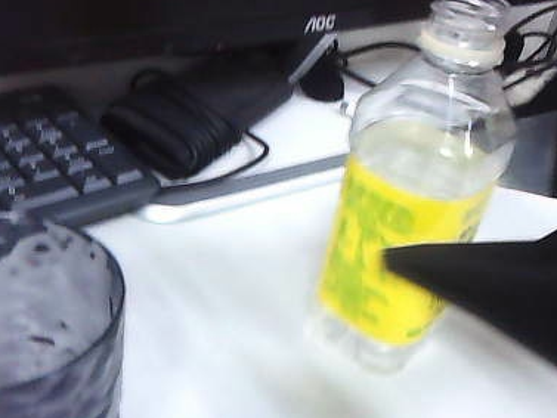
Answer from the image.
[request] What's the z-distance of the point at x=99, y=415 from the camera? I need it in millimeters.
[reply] 207 millimeters.
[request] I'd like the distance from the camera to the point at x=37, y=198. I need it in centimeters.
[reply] 34.9 centimeters.
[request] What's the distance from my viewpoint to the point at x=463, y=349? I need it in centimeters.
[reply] 33.7 centimeters.
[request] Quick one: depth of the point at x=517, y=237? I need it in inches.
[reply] 16.9 inches.
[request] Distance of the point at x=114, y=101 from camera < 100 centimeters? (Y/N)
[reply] Y.
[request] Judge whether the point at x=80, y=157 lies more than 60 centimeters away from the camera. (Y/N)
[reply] N.
